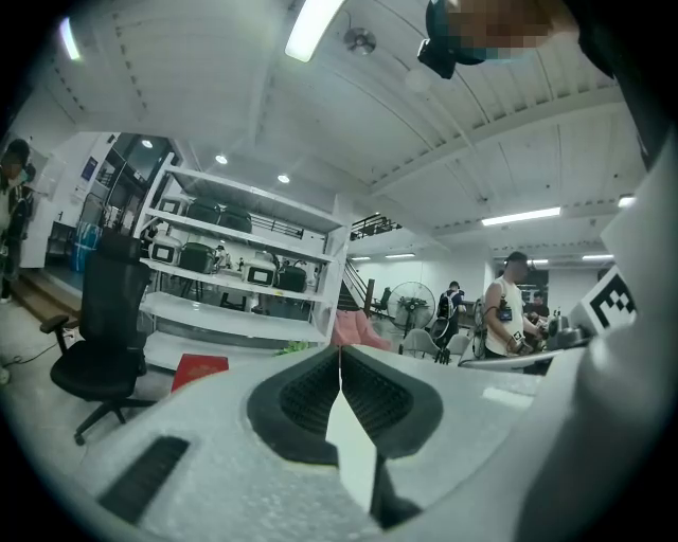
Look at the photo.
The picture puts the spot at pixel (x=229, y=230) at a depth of 1.18 m.
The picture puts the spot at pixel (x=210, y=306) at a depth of 1.50 m.
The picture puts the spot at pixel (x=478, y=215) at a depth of 2.58 m.
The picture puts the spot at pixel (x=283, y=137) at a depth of 1.79 m.
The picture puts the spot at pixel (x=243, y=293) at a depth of 2.90 m.
